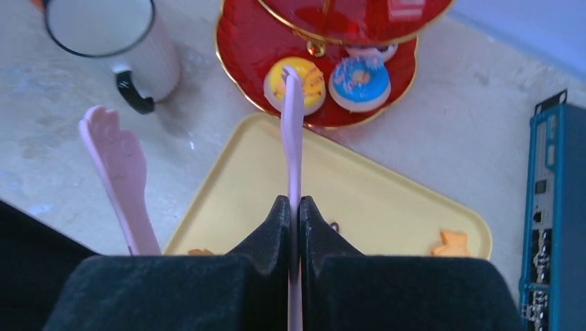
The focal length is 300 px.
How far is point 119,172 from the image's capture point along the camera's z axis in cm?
15.0

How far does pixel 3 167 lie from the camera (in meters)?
0.304

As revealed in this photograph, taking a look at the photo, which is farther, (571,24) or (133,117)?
(571,24)

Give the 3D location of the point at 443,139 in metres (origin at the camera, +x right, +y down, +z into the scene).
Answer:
(0.176, -0.038, 0.363)

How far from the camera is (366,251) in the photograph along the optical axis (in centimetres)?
31.7

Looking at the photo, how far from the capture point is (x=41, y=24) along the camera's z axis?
348mm

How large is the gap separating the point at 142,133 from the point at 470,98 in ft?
1.310

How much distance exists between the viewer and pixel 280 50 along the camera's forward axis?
369 mm

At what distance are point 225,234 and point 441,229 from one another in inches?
9.23

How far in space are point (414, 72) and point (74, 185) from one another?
387 millimetres

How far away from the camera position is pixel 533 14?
15.67 inches

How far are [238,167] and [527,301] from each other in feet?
1.107

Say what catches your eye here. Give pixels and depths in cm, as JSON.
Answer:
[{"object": "yellow doughnut", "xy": [309, 81], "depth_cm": 32.4}, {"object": "red stand", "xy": [242, 48], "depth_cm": 35.0}]

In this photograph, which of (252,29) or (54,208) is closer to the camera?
(54,208)

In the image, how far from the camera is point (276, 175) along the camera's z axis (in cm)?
32.8

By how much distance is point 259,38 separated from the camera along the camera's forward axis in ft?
1.212

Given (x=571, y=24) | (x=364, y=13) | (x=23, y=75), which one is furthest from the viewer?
(x=571, y=24)

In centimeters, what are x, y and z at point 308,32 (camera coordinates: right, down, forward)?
(0.7, -10.2, 22.1)
